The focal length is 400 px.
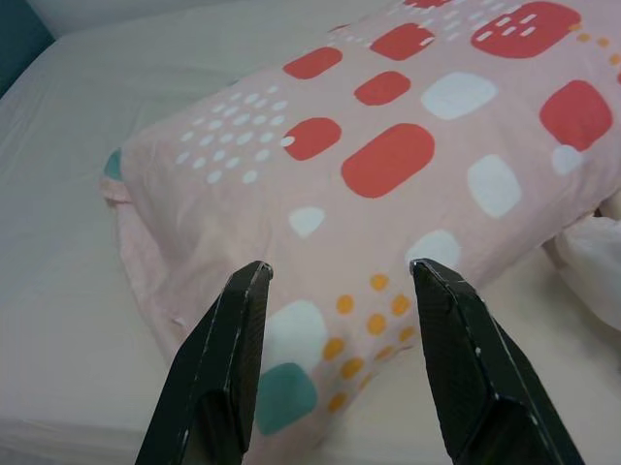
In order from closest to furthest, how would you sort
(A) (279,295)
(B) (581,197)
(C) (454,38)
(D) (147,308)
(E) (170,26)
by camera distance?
(A) (279,295) < (B) (581,197) < (C) (454,38) < (D) (147,308) < (E) (170,26)

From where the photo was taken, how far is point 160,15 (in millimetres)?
898

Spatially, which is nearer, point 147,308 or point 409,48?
point 409,48

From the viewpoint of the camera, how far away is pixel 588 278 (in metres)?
0.337

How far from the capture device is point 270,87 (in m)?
0.385

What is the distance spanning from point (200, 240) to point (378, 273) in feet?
0.460

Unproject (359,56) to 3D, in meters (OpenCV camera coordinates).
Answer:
(0.043, -0.171, 0.376)

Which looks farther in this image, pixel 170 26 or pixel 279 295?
pixel 170 26

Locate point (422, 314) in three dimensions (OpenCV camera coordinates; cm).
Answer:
(2.9, 2.2, 10.8)

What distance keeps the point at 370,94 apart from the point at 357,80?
0.082 feet

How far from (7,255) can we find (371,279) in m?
0.549

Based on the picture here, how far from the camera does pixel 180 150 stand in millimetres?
370

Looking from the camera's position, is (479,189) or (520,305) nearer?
(479,189)

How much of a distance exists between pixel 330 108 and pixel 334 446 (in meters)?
0.282

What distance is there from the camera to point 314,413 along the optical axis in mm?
268

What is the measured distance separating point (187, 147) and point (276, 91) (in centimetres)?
9.9

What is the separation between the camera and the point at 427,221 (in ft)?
0.915

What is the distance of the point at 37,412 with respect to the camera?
1.337 feet

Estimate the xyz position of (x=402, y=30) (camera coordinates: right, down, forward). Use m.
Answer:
(0.086, -0.202, 0.386)

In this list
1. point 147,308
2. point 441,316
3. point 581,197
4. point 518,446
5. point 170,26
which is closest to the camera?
point 518,446

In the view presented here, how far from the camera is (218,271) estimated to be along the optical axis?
297mm

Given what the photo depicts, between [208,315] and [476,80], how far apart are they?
1.040ft

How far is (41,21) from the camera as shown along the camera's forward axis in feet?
2.997
